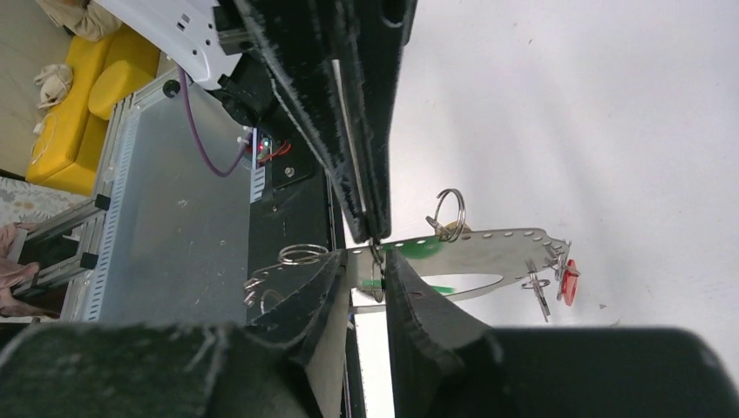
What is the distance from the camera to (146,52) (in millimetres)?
2436

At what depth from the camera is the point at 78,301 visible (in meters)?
0.678

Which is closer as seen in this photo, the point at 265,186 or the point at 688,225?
the point at 688,225

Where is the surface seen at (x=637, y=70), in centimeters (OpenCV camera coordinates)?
(26.4, -14.0, 36.8)

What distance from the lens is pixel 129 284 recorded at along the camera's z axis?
2.061ft

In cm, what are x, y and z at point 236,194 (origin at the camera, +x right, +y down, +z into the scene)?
(-20.6, -2.7, 58.0)

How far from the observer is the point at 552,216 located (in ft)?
1.163

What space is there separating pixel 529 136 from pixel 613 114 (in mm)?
78

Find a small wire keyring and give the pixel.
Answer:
(375,259)

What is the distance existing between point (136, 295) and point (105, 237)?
18.7 centimetres

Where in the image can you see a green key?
[448, 290]

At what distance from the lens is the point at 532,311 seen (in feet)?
1.094

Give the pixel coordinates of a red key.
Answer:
(569, 283)

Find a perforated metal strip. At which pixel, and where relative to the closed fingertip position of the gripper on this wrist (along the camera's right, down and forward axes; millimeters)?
(497, 244), offset (64, -2, 36)

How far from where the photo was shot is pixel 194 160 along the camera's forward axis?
66.9cm

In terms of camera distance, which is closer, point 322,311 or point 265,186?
point 322,311

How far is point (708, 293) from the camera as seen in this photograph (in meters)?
0.283

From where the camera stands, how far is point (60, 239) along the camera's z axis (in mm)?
796

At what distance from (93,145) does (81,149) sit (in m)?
0.072

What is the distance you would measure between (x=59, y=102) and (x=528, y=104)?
286.7cm

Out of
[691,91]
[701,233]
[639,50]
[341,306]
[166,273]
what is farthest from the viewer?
[166,273]
